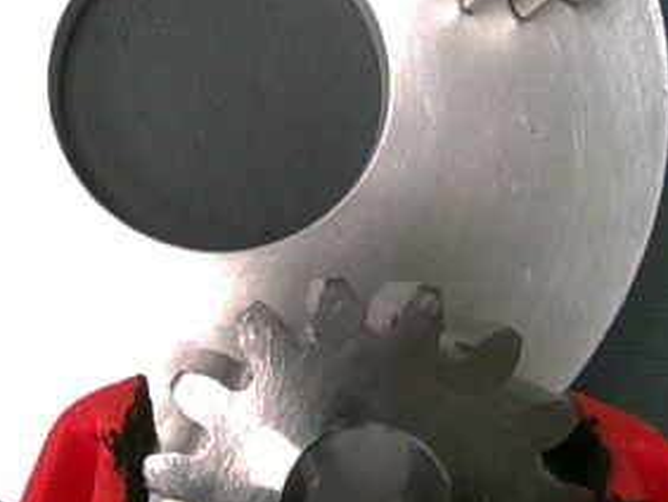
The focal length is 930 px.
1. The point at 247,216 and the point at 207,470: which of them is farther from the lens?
the point at 247,216
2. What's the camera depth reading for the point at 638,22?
13.7 cm
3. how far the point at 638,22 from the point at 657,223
3.1 cm
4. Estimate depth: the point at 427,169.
13.4 cm
